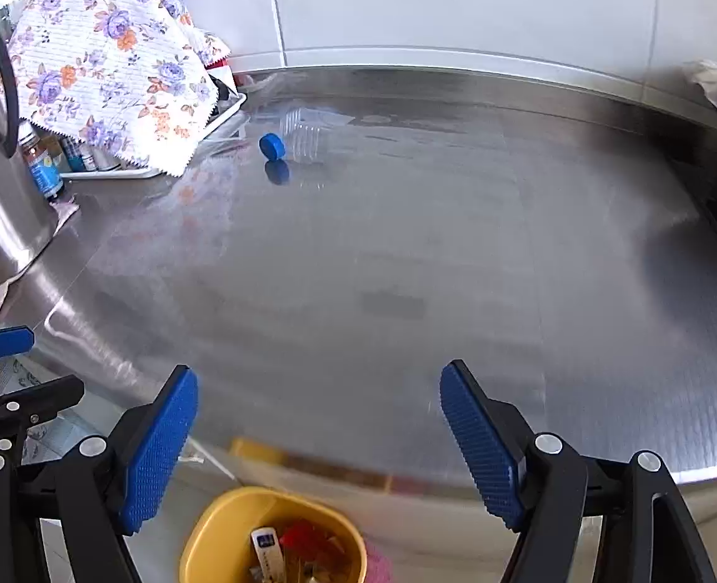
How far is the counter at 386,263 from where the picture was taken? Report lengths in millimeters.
290 millimeters
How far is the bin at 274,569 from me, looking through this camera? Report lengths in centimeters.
49.2 centimeters
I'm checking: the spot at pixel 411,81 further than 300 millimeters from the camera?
yep
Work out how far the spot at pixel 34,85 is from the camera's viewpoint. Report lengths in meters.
0.338 meters
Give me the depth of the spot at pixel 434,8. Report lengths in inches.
16.7 inches
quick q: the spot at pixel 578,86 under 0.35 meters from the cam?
nope
